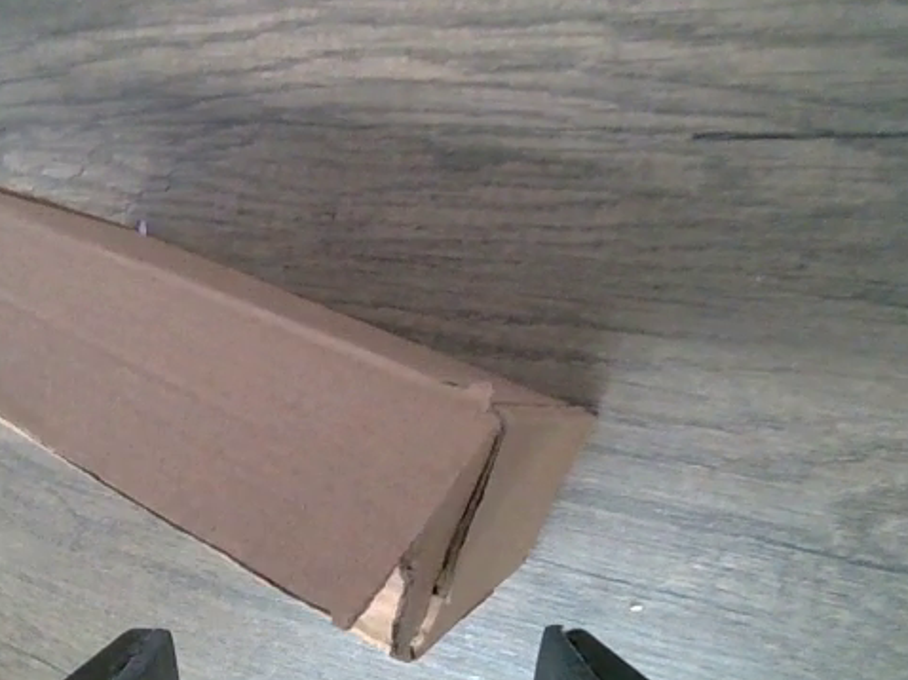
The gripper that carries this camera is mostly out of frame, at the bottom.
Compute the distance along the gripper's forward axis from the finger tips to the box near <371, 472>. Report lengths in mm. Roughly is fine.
30 millimetres.
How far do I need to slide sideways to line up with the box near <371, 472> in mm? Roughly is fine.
2 millimetres right.
